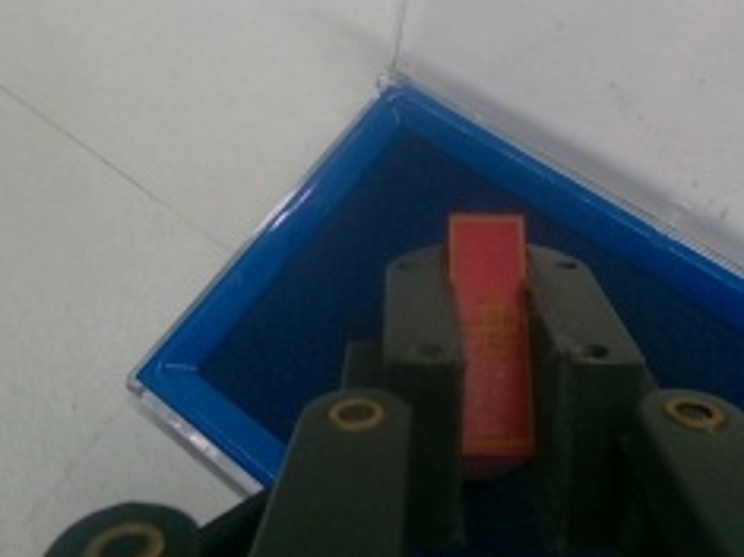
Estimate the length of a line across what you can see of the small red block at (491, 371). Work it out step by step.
Physical size ~ 3.6 cm
Edges: (485, 212), (495, 462)
Size in the image = sqrt((495 - 485)**2 + (462 - 212)**2) = 250 px
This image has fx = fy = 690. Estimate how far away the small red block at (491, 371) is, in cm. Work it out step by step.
Depth = focal length * physical size / size in the image = 690 * 3.6 / 250 = 9.9 cm
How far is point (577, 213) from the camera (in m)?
0.14
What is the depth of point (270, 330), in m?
0.13
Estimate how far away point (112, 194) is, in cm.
16.5
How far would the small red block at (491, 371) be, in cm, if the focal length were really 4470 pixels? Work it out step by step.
Depth = focal length * physical size / size in the image = 4470 * 3.6 / 250 = 64.4 cm
